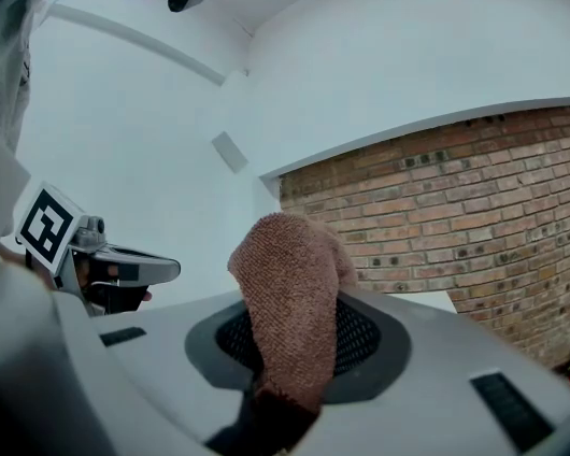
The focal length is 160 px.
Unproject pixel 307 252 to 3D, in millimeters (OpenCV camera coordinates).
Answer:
(10, 11, 76)

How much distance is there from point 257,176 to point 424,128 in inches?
34.69

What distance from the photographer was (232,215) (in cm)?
96.5

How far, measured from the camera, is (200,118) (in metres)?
0.825

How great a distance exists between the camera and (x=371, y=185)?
0.683m

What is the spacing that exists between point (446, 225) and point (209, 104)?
1.478 metres

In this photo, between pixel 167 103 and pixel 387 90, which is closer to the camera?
pixel 387 90

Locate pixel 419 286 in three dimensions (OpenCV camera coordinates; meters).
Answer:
(0.563, 0.269, 0.559)

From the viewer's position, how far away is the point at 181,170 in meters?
0.747

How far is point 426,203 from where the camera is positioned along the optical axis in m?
0.538

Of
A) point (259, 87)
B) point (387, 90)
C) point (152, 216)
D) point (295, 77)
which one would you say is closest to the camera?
point (387, 90)

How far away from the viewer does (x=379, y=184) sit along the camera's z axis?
25.99 inches

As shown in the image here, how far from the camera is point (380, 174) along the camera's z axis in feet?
2.148

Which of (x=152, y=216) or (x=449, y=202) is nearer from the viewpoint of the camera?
(x=449, y=202)

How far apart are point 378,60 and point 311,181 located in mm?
720

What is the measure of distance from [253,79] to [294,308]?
1.516 m

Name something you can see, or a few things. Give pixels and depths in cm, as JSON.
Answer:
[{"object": "cloth", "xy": [293, 296], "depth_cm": 6.9}]

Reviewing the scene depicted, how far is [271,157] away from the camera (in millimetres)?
858
